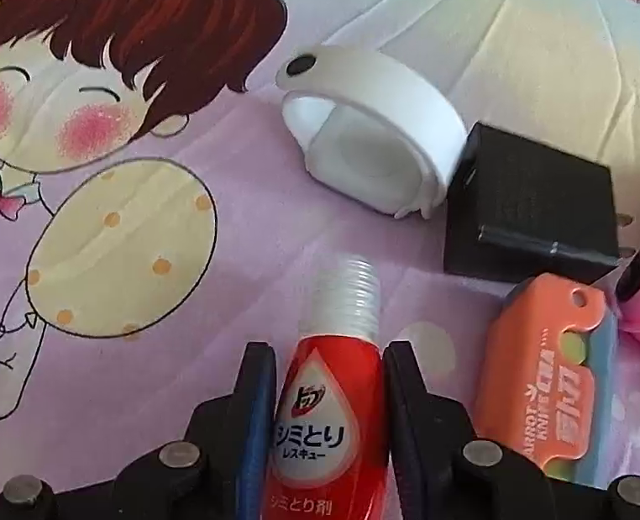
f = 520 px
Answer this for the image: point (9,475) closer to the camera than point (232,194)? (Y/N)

Y.

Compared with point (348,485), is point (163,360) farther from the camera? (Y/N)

Y.

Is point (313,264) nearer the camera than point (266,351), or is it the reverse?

point (266,351)

